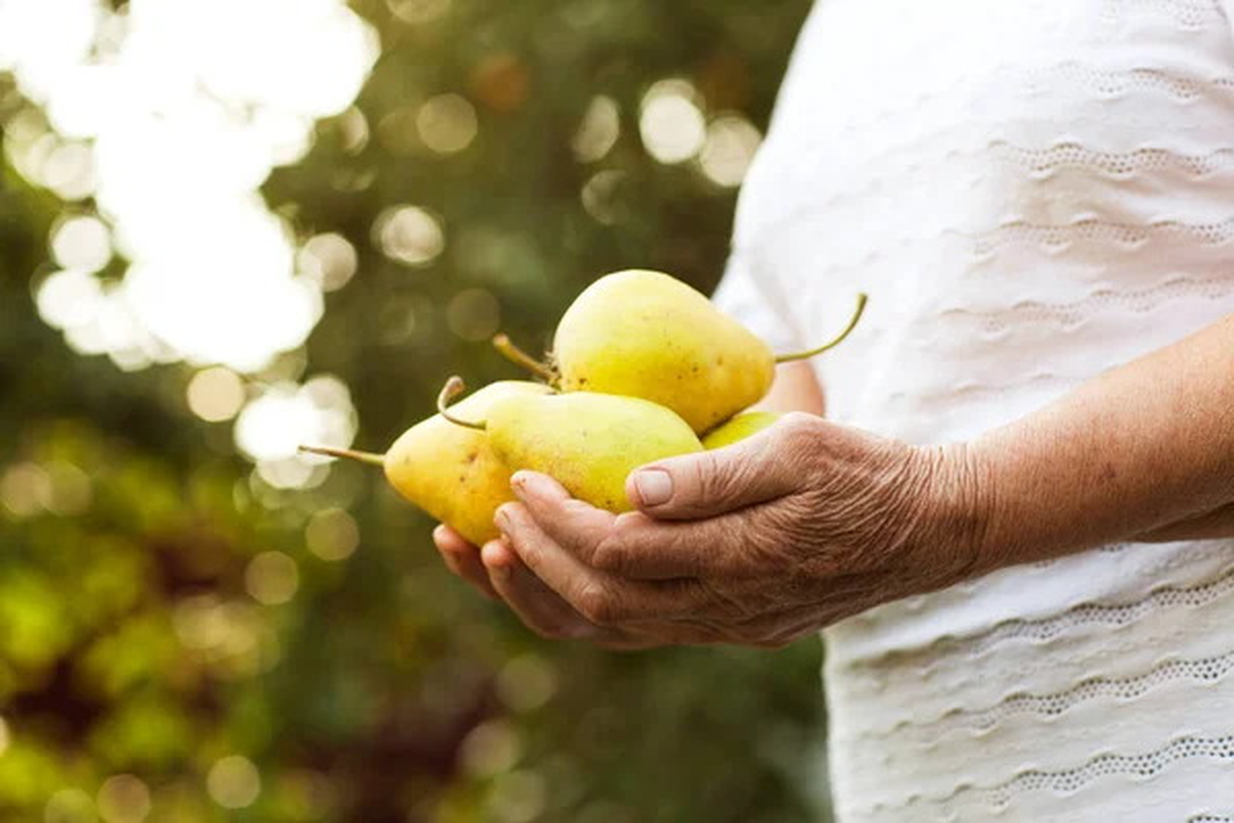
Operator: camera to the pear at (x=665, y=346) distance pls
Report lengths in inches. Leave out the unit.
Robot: 27.8
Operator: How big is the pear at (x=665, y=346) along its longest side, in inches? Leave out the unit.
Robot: 3.7
